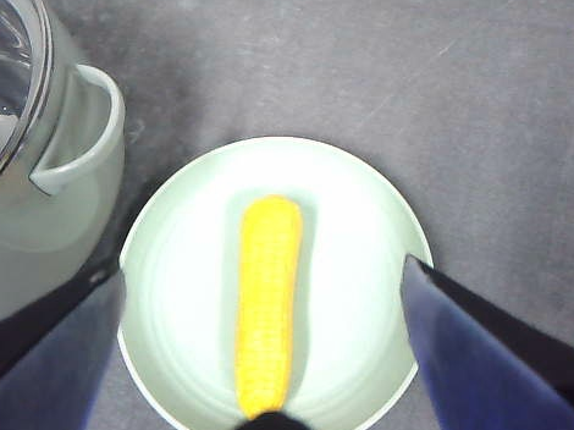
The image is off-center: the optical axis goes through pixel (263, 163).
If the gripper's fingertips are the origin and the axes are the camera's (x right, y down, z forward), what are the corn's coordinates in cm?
(0.5, 1.6, 21.1)
